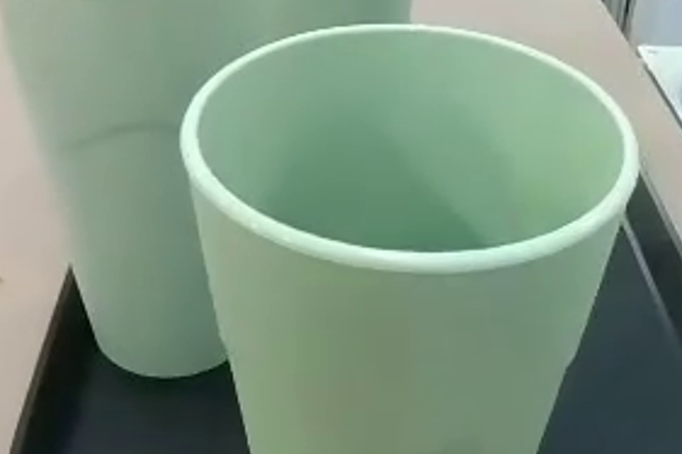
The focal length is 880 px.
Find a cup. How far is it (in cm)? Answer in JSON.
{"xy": [411, 190], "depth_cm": 21.8}
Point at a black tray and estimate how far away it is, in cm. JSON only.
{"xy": [108, 440], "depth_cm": 29.4}
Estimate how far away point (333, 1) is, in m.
0.372
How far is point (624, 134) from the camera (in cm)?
16.4
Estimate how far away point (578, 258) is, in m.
0.143
